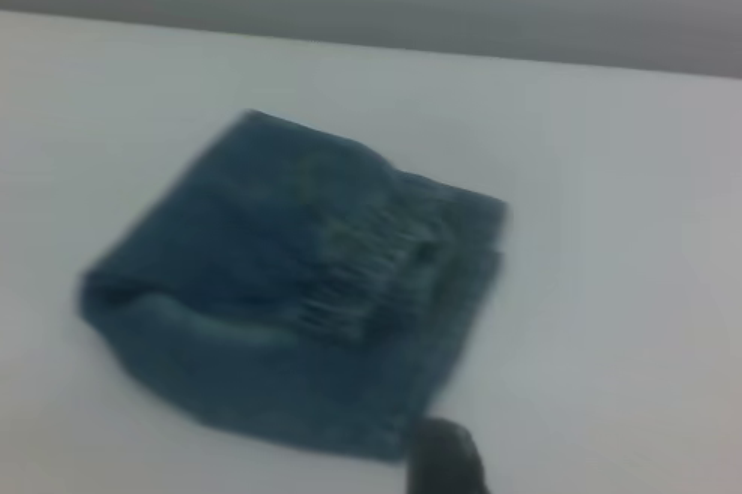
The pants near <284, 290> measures 24.9 centimetres across.
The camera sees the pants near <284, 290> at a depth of 61.5 centimetres.
